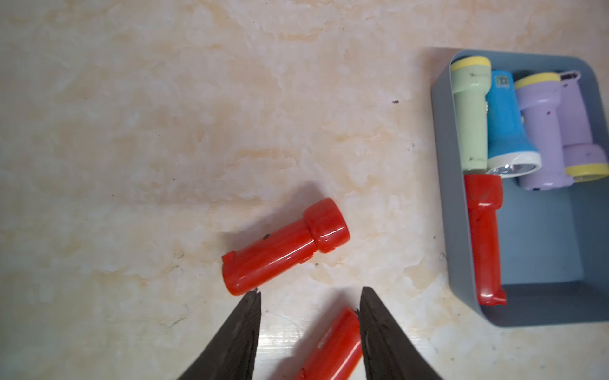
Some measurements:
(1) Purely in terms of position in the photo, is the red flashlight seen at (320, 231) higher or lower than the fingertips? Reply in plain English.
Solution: In the photo, the red flashlight seen at (320, 231) appears higher than the fingertips.
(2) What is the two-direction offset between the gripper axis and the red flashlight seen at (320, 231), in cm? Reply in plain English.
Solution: You'd move 1.3 centimeters to the right and 3.4 centimeters down.
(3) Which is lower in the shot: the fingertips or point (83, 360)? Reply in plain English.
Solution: In the shot, point (83, 360) appears lower than the fingertips.
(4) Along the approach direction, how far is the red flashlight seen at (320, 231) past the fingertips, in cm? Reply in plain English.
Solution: That'd be 8.9 centimeters.
